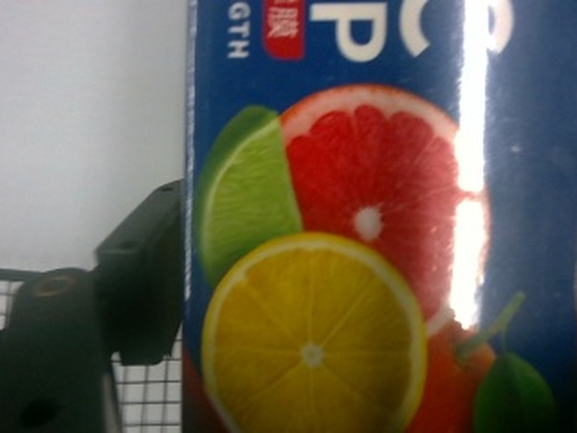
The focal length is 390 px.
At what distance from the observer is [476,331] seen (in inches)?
2.39

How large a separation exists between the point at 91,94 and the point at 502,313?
275 millimetres

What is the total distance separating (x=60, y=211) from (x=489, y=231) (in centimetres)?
26.6

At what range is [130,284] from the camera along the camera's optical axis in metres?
0.080

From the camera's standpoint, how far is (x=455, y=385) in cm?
6.1

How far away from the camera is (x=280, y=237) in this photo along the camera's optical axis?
0.198ft

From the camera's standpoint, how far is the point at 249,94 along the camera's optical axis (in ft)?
0.199

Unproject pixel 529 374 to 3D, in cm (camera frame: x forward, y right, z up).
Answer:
(6.1, 3.9, -2.6)

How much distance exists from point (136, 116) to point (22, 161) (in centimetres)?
8.1

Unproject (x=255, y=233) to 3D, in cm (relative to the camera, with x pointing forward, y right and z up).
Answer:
(6.1, -0.5, -0.3)

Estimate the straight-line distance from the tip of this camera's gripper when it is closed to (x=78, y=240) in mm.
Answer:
207

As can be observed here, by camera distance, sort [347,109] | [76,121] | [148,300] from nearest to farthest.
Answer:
[347,109] → [148,300] → [76,121]

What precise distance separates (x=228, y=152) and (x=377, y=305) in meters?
0.033

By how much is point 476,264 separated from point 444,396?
0.86 inches

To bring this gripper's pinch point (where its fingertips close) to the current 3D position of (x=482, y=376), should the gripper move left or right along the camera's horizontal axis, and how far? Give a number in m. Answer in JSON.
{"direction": "right", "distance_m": 0.022}

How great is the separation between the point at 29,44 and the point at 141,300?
0.885ft

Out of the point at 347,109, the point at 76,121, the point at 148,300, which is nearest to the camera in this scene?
the point at 347,109

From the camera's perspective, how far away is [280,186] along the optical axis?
0.060 meters

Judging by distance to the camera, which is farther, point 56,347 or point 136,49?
point 136,49

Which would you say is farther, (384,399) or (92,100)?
(92,100)

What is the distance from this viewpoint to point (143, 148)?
0.837 feet

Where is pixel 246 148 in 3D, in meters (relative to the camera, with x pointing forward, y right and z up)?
(0.061, -0.006, 0.010)

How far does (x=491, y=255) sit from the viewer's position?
0.060 meters

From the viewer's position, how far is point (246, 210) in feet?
0.199

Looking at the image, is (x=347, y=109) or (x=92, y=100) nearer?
(x=347, y=109)

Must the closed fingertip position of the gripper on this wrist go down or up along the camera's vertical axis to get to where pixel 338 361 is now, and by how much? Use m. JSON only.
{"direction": "down", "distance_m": 0.027}

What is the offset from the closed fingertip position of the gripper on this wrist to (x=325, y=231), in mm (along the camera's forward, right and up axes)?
(-47, -4, -7)
